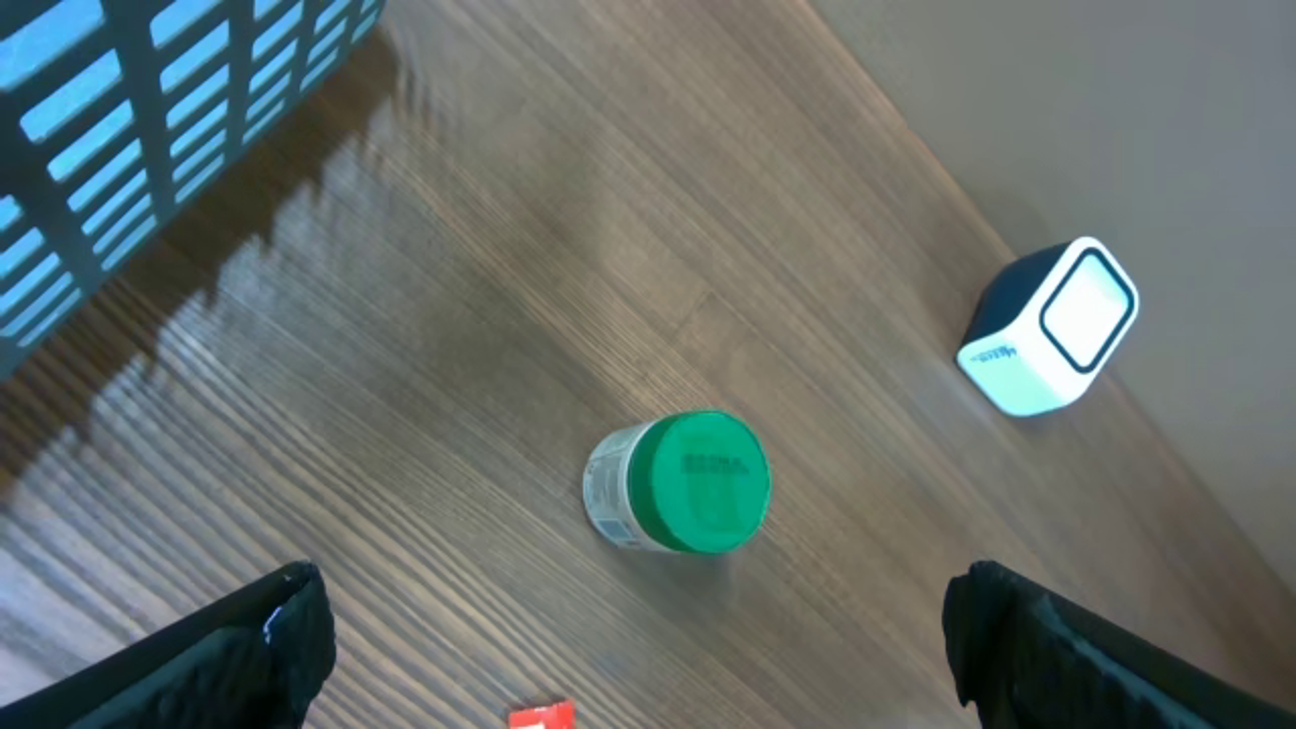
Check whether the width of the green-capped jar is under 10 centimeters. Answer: Yes.
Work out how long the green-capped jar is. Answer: Somewhere around 9.8 centimeters.
